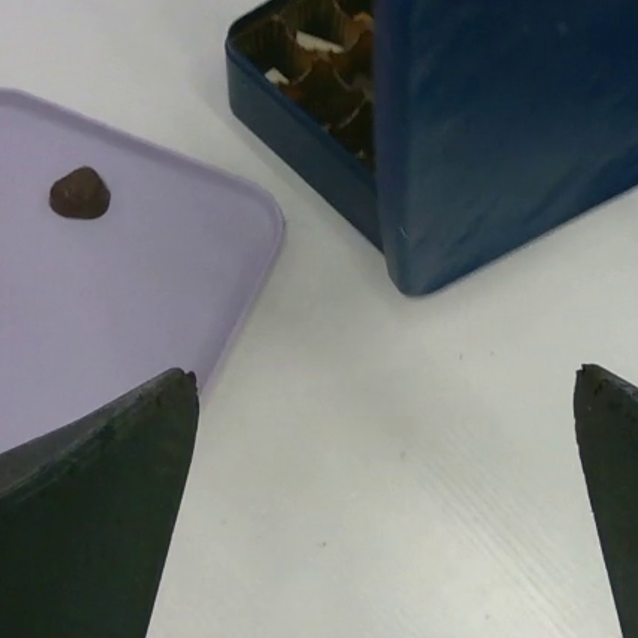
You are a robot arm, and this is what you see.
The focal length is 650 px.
The chocolate near (80, 199): how wide?
3.3 centimetres.
I'm trying to tell which is farther from the camera, the chocolate near (80, 199) or the lid near (551, 87).
The chocolate.
Estimate the camera's range to the lilac tray.
35.9 centimetres.
